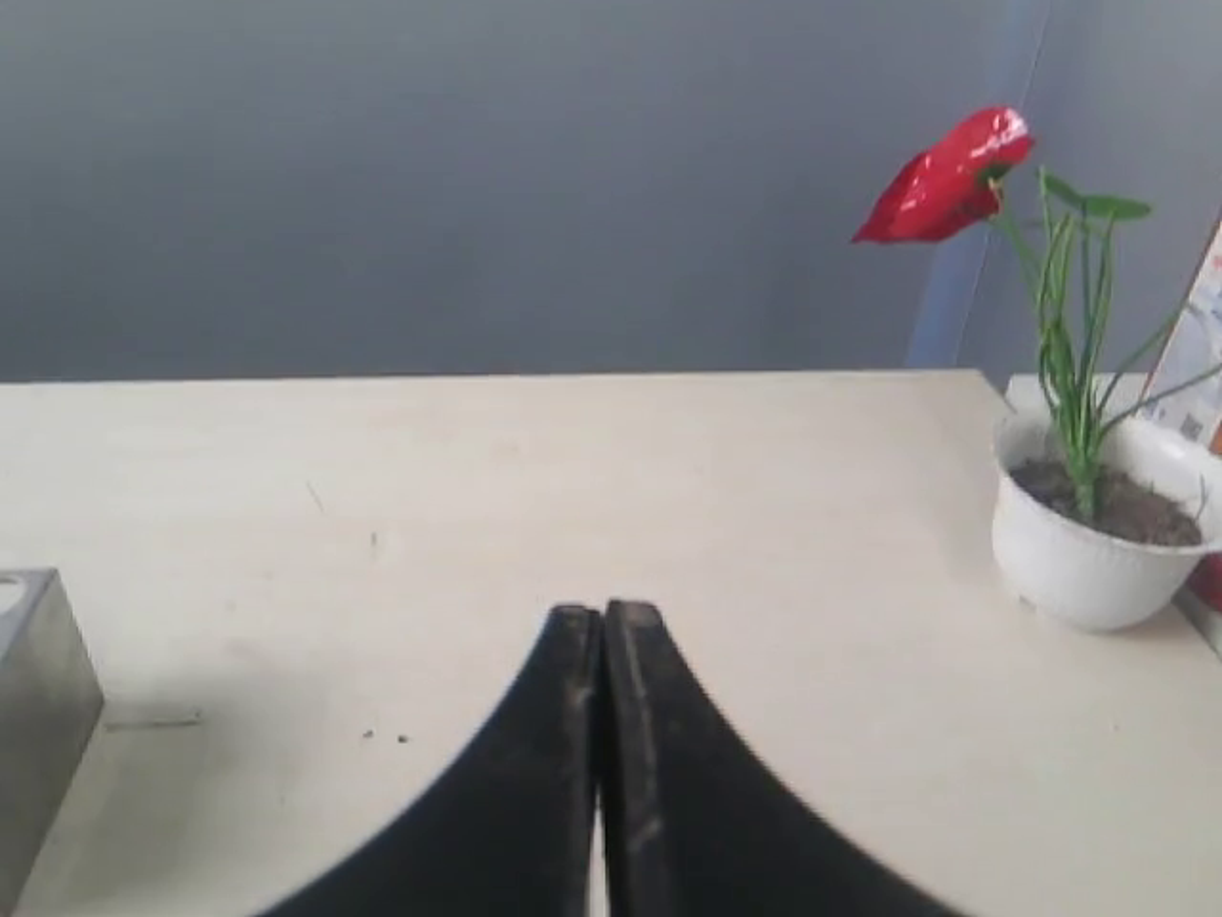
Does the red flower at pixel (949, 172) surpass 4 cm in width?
yes

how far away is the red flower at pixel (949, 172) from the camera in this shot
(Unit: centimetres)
64.3

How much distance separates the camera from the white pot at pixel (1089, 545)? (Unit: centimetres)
47.6

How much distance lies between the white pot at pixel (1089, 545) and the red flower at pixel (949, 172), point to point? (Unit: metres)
0.285

